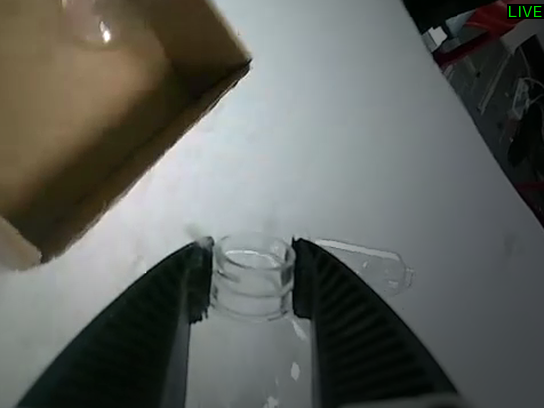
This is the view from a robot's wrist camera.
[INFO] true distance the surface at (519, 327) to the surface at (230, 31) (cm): 39
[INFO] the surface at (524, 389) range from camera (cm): 46
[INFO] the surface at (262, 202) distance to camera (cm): 33
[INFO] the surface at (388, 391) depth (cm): 9
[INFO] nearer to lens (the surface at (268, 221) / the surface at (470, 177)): surface at (268, 221)
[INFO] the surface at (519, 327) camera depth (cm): 48
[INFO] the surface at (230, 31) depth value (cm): 28
